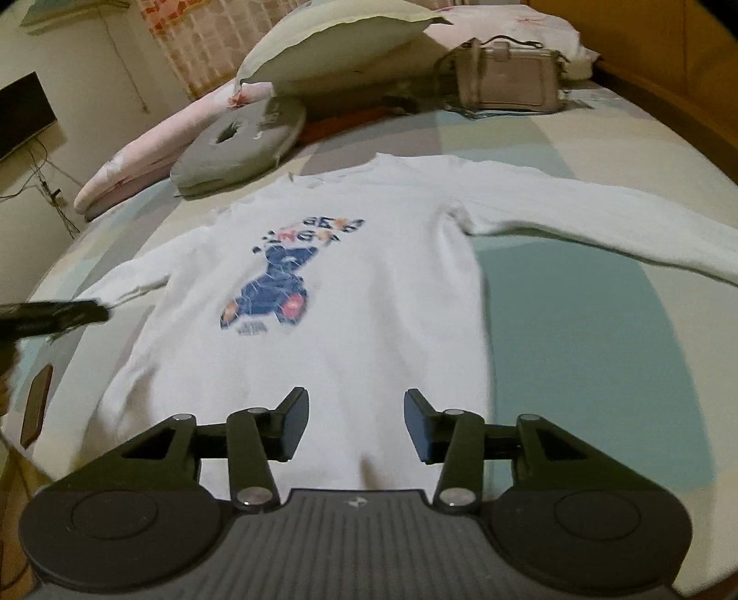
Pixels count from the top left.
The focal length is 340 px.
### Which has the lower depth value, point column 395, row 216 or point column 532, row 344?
point column 532, row 344

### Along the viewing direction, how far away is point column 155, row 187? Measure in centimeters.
around 93.6 centimetres

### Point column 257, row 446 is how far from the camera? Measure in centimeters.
around 7.7 centimetres

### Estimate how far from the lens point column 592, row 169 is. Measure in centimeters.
around 33.6 centimetres

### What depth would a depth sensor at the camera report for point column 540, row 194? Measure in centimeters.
around 32.7 centimetres

